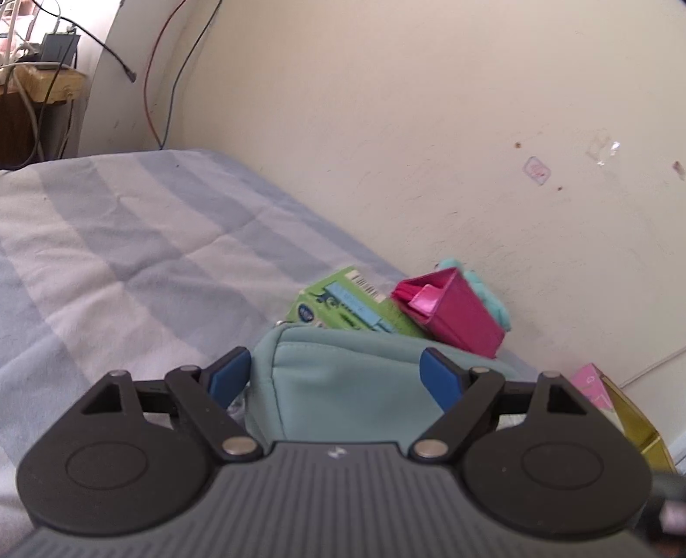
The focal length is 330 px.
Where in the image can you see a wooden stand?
(43, 84)

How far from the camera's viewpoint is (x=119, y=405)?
72 millimetres

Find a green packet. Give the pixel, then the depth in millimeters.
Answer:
(343, 306), 213 millimeters

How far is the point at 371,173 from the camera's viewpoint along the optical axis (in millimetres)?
377

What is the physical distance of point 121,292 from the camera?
0.155 meters

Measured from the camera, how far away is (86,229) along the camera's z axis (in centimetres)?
17.1

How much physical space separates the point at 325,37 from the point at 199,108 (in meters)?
0.216

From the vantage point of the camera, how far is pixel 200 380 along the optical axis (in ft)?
0.301

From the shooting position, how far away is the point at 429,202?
1.214 ft

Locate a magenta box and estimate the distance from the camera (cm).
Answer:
(452, 310), 22.5 cm

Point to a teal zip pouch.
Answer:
(343, 389)

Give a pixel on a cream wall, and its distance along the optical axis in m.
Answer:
(430, 128), 0.336 m

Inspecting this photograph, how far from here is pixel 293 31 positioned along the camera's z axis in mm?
330

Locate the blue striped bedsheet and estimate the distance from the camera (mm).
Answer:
(126, 258), 176 mm

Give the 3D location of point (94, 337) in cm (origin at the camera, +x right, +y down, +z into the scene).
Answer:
(-12.3, 3.0, 12.5)

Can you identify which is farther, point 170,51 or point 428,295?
point 170,51

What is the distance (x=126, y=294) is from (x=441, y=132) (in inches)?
13.60

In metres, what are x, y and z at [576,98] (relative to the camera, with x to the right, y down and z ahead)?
(0.276, -0.210, 0.262)

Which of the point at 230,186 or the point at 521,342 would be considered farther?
the point at 521,342

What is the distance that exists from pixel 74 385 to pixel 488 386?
16.3 cm

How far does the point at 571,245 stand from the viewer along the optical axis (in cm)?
33.0

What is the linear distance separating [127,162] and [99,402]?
0.954ft

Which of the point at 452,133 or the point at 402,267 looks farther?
the point at 402,267
